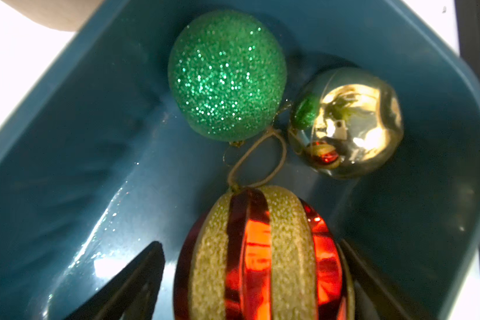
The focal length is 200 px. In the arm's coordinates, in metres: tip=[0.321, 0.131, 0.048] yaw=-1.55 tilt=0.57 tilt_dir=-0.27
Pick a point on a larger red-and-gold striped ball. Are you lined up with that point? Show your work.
Larger red-and-gold striped ball: at (259, 255)
Going straight down, the gripper lands at: (247, 253)
Offset right in the picture ≈ -0.001 m
Offset up in the picture ≈ 0.011 m
Picture right, in the arm's axes = (cos(yaw), sin(yaw)) = (cos(-1.55), sin(-1.55)) = (0.021, -1.000)
Picture up, in the arm's axes = (-sin(yaw), cos(yaw)) = (1.000, 0.021)
Move = offset right * picture right + offset up * picture up = -0.001 * (0.021, -1.000) + 0.011 * (1.000, 0.021) = (0.011, 0.001) m
Goal = tip + move = (0.321, 0.131) + (0.011, 0.001) = (0.332, 0.132) m
Distance to move = sqrt(0.011^2 + 0.001^2) = 0.011 m
Lined up (within 0.02 m)? 0.011 < 0.02, so yes
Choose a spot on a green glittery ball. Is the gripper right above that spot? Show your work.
Green glittery ball: at (226, 75)
Going straight down, the gripper lands at: (247, 253)
Offset right in the picture ≈ -0.012 m
Offset up in the picture ≈ 0.078 m
Picture right, in the arm's axes = (cos(yaw), sin(yaw)) = (cos(-1.55), sin(-1.55)) = (0.021, -1.000)
Picture up, in the arm's axes = (-sin(yaw), cos(yaw)) = (1.000, 0.021)
Move = offset right * picture right + offset up * picture up = -0.012 * (0.021, -1.000) + 0.078 * (1.000, 0.021) = (0.078, 0.014) m
Goal = tip + move = (0.321, 0.131) + (0.078, 0.014) = (0.399, 0.145) m
Distance to move = sqrt(0.078^2 + 0.014^2) = 0.079 m
Lined up (within 0.02 m)? 0.079 >= 0.02, so no
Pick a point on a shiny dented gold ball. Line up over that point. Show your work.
Shiny dented gold ball: at (347, 122)
Going straight down, the gripper lands at: (247, 253)
Offset right in the picture ≈ 0.050 m
Offset up in the picture ≈ 0.061 m
Picture right, in the arm's axes = (cos(yaw), sin(yaw)) = (cos(-1.55), sin(-1.55)) = (0.021, -1.000)
Picture up, in the arm's axes = (-sin(yaw), cos(yaw)) = (1.000, 0.021)
Move = offset right * picture right + offset up * picture up = 0.050 * (0.021, -1.000) + 0.061 * (1.000, 0.021) = (0.062, -0.049) m
Goal = tip + move = (0.321, 0.131) + (0.062, -0.049) = (0.383, 0.082) m
Distance to move = sqrt(0.062^2 + (-0.049)^2) = 0.079 m
Lined up before the move (within 0.02 m)? 0.079 >= 0.02, so no
